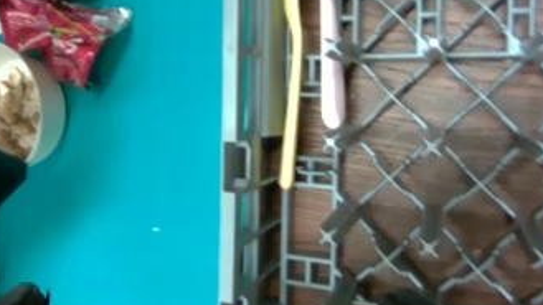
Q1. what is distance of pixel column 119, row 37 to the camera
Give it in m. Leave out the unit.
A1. 0.436

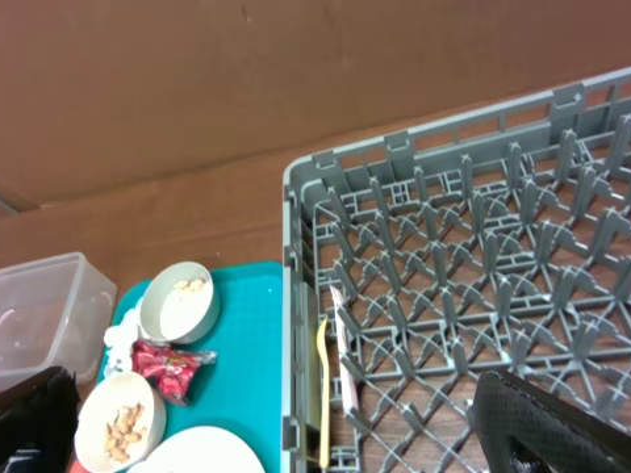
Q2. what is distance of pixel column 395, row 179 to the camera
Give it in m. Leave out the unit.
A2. 0.597

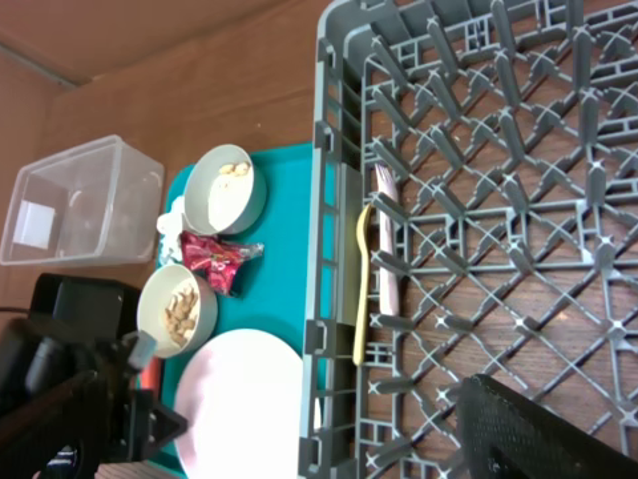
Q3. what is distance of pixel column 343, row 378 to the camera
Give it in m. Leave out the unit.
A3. 0.409

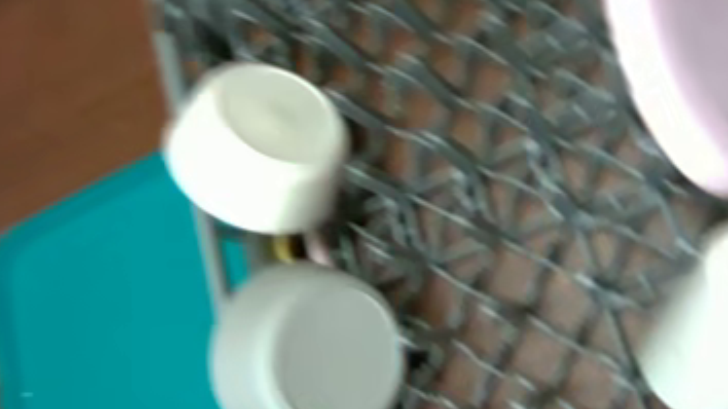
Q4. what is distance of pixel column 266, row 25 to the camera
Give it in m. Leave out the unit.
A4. 0.524

